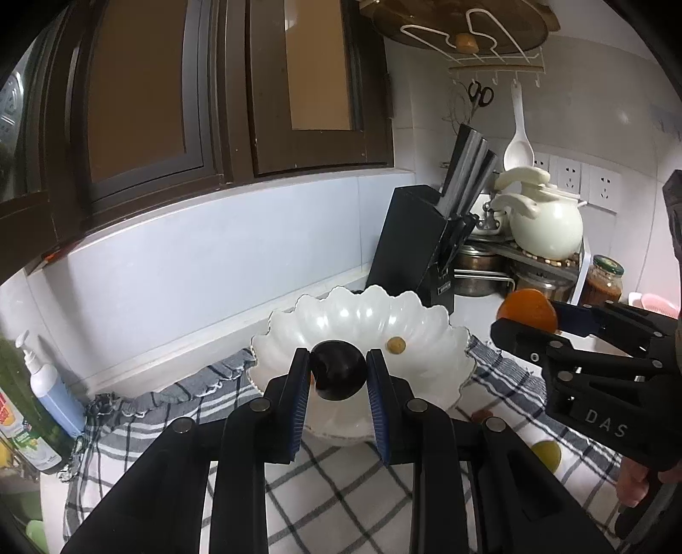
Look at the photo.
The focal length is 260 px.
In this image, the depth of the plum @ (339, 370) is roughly 4.4 inches.
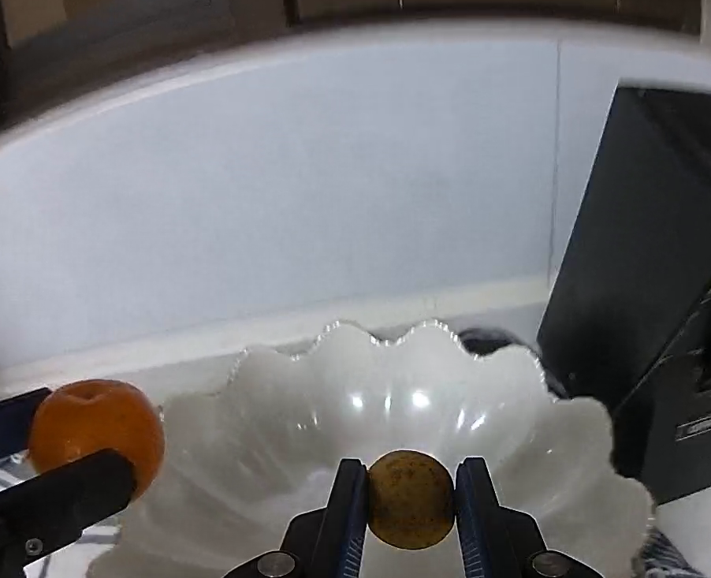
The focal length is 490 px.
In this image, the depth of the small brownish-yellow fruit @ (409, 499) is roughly 4.3 inches.
